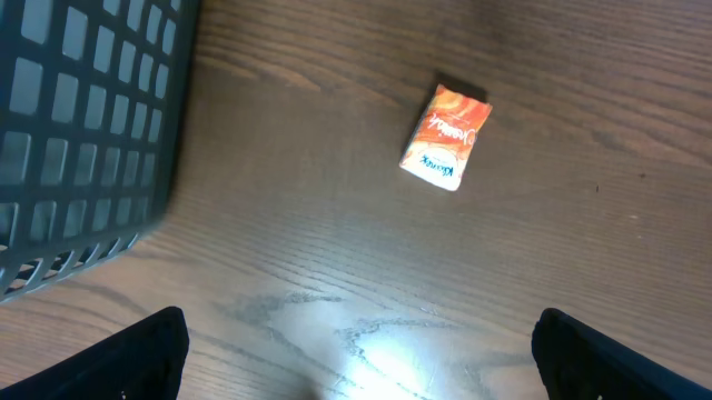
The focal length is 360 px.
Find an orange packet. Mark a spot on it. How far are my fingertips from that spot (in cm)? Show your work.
Where the fingertips would meet: at (355, 328), depth: about 9.5 cm
Orange packet: at (456, 115), depth: about 28.4 cm
Ahead = object depth - fingertip depth = 28.4 - 9.5 = 18.9 cm
Right of the fingertips: about 7.8 cm
Down from the fingertips: about -10.1 cm
Straight-line distance = sqrt(ahead^2 + right^2 + down^2) = sqrt(18.9^2 + 7.8^2 + (-10.1)^2) = 22.8 cm
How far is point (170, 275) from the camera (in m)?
0.347
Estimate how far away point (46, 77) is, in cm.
18.2
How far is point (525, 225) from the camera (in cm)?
31.4
